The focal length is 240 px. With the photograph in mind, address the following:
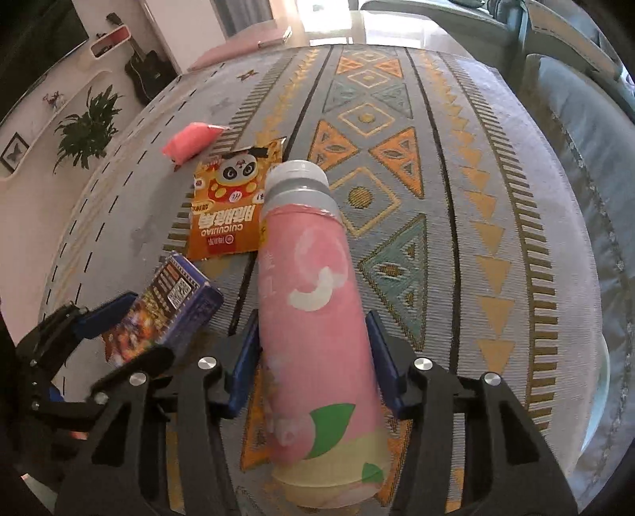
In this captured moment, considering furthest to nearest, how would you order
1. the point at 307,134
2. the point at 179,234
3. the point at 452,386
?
the point at 307,134
the point at 179,234
the point at 452,386

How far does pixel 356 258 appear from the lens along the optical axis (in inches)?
5.77

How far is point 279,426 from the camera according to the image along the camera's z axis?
0.072 m

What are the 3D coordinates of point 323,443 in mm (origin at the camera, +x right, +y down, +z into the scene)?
(2, 62, 64)

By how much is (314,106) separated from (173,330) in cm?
24.0

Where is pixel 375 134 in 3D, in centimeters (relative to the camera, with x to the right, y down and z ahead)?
(5.1, -10.8, 19.1)

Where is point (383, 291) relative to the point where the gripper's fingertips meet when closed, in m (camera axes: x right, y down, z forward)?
(0.037, -0.017, 0.006)

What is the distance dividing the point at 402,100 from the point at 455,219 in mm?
158

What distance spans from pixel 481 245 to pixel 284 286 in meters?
0.130

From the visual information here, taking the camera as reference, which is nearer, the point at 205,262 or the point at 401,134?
the point at 205,262

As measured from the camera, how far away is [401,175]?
168mm

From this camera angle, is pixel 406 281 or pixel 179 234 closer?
pixel 406 281

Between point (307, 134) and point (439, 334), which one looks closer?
point (439, 334)

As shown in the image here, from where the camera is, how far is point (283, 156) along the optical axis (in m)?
0.195

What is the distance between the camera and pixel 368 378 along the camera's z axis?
0.083m

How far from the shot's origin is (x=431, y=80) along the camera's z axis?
0.753ft

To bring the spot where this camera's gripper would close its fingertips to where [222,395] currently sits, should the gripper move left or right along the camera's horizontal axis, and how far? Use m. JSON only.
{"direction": "left", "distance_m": 0.031}

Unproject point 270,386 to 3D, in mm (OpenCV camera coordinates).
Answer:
(-17, 49, 83)

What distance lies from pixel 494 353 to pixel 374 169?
15.2 centimetres

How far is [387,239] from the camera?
0.148 meters

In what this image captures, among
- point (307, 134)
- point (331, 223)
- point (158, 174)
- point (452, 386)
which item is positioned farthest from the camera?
point (158, 174)

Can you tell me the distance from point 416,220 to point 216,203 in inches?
5.86

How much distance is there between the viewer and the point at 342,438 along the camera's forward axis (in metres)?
0.065

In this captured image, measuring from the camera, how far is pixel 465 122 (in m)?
0.187

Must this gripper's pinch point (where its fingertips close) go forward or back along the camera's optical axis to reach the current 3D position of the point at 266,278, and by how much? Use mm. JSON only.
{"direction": "back", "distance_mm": 26}

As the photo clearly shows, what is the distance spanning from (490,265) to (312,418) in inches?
5.41

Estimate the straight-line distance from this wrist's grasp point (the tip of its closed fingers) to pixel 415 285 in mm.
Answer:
60
